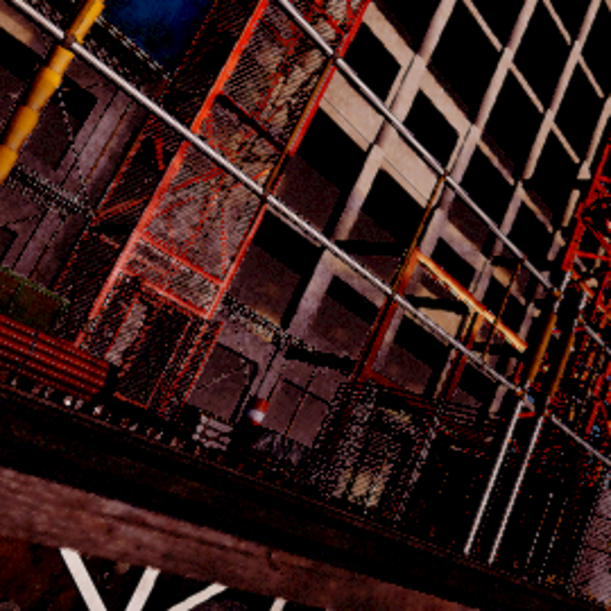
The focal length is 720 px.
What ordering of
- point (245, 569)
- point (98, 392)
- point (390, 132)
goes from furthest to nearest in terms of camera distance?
point (390, 132), point (98, 392), point (245, 569)

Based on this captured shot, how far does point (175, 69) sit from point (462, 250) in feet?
47.9

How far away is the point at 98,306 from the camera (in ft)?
57.4

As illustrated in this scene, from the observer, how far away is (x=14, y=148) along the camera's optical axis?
1625 centimetres

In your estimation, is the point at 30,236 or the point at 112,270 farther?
the point at 30,236

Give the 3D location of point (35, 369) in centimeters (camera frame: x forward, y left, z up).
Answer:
(1197, 393, -100)

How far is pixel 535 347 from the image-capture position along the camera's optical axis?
10.3ft

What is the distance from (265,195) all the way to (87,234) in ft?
60.9

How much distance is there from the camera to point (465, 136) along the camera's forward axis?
29113mm

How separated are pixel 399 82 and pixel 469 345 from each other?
393 inches

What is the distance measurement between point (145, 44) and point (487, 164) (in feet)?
55.0

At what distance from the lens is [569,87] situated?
118 ft

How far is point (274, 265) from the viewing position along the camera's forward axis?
29.0 m

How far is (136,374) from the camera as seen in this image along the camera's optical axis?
19747 millimetres

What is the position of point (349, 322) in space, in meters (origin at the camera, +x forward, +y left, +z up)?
(31.61, -2.09, -0.75)

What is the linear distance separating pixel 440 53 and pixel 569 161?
28.2 ft

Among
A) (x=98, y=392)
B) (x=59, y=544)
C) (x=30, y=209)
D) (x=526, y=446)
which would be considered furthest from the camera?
(x=30, y=209)

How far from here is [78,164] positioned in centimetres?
1815

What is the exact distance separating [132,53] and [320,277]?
9016 mm

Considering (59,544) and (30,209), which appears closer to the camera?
(59,544)

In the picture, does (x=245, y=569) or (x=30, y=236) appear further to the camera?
(x=30, y=236)

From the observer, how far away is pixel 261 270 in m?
28.6

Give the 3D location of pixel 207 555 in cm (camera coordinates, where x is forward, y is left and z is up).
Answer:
(52, 6, -17)
